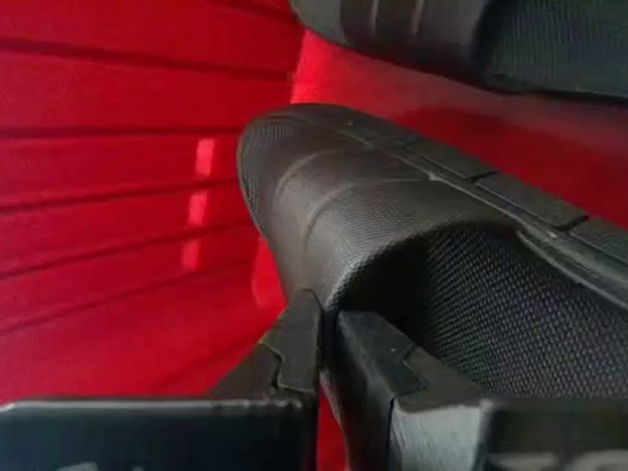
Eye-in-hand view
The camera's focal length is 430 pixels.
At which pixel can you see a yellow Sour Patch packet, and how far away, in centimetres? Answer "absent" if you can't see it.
absent
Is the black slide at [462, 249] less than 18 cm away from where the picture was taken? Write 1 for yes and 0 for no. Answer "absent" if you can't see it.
1
